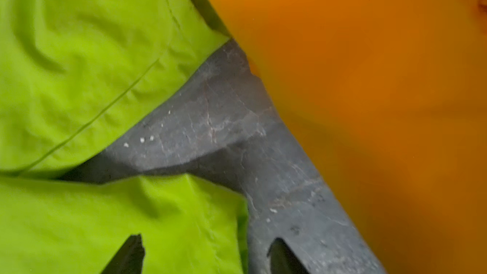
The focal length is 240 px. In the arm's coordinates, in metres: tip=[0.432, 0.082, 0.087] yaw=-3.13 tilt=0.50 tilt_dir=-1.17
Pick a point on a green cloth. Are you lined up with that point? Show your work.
Green cloth: pixel (40, 28)
Spot straight below the gripper: (225, 193)
Gap right in the image ≈ -0.127 m
Gap up in the image ≈ 0.101 m
Image right, in the arm's axes = (cos(yaw), sin(yaw)) = (cos(-3.13), sin(-3.13)) = (-1.000, -0.012)
Image up, in the arm's axes = (-sin(yaw), cos(yaw)) = (0.012, -1.000)
Move = gap right × image right + gap up × image up = -0.127 × (-1.000, -0.012) + 0.101 × (0.012, -1.000) = (0.128, -0.099) m
Target = tip + move = (0.432, 0.082) + (0.128, -0.099) = (0.560, -0.017) m
Length of the move = √(0.128² + (-0.099)²) = 0.162 m
Lined up (within 0.02 m)? 0.162 ≥ 0.02, so no
